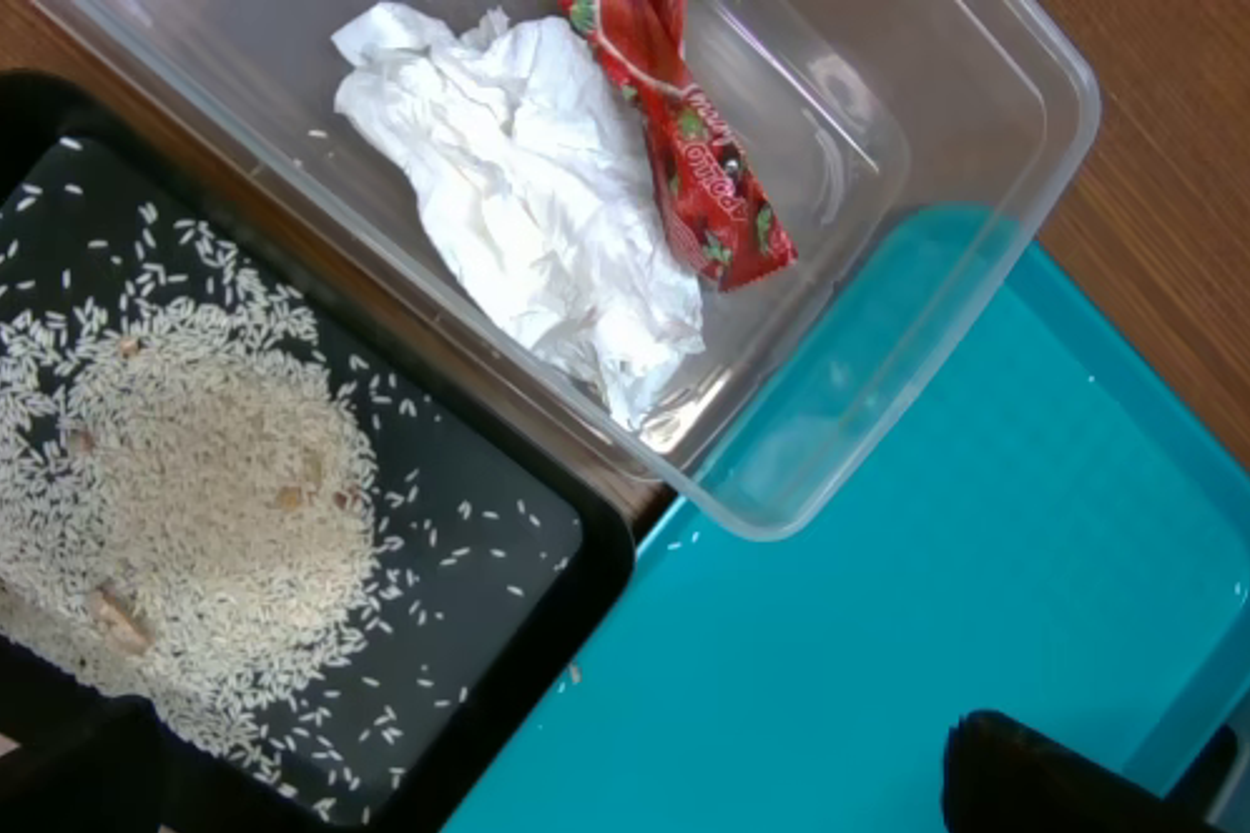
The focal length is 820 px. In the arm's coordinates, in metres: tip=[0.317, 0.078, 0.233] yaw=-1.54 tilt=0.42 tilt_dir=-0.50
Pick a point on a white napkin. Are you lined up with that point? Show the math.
White napkin: at (493, 111)
Spot straight below the gripper: (425, 480)
Gap right in the picture ≈ 0.021 m
Gap up in the picture ≈ 0.134 m
Picture right, in the arm's axes = (cos(yaw), sin(yaw)) = (cos(-1.54), sin(-1.54)) = (0.031, -1.000)
Picture up, in the arm's axes = (-sin(yaw), cos(yaw)) = (1.000, 0.031)
Move = gap right × picture right + gap up × picture up = 0.021 × (0.031, -1.000) + 0.134 × (1.000, 0.031) = (0.135, -0.017) m
New position = tip + move = (0.317, 0.078) + (0.135, -0.017) = (0.452, 0.061) m
Length of the move = √(0.135² + (-0.017)²) = 0.136 m
Lined up (within 0.02 m)? 0.136 ≥ 0.02, so no
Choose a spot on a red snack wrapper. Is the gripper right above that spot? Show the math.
Red snack wrapper: at (734, 247)
Spot straight below the gripper: (425, 480)
Gap right in the picture ≈ 0.104 m
Gap up in the picture ≈ 0.089 m
Picture right, in the arm's axes = (cos(yaw), sin(yaw)) = (cos(-1.54), sin(-1.54)) = (0.031, -1.000)
Picture up, in the arm's axes = (-sin(yaw), cos(yaw)) = (1.000, 0.031)
Move = gap right × picture right + gap up × picture up = 0.104 × (0.031, -1.000) + 0.089 × (1.000, 0.031) = (0.092, -0.101) m
New position = tip + move = (0.317, 0.078) + (0.092, -0.101) = (0.409, -0.023) m
Length of the move = √(0.092² + (-0.101)²) = 0.137 m
Lined up (within 0.02 m)? 0.137 ≥ 0.02, so no
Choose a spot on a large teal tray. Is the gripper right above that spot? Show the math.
Large teal tray: at (1045, 568)
Spot straight below the gripper: (425, 480)
Gap right in the picture ≈ 0.296 m
Gap up in the picture ≈ -0.047 m
Picture right, in the arm's axes = (cos(yaw), sin(yaw)) = (cos(-1.54), sin(-1.54)) = (0.031, -1.000)
Picture up, in the arm's axes = (-sin(yaw), cos(yaw)) = (1.000, 0.031)
Move = gap right × picture right + gap up × picture up = 0.296 × (0.031, -1.000) + (-0.047) × (1.000, 0.031) = (-0.038, -0.297) m
New position = tip + move = (0.317, 0.078) + (-0.038, -0.297) = (0.279, -0.219) m
Length of the move = √((-0.038)² + (-0.297)²) = 0.299 m
Lined up (within 0.02 m)? 0.299 ≥ 0.02, so no
